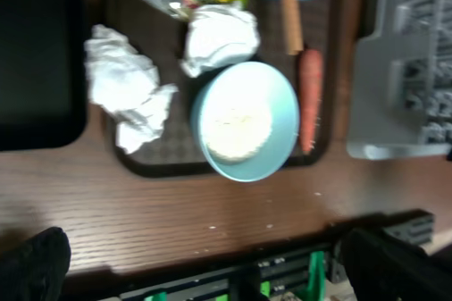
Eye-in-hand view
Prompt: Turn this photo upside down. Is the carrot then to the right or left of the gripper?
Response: left

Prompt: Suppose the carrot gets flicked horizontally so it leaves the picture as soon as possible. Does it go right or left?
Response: right

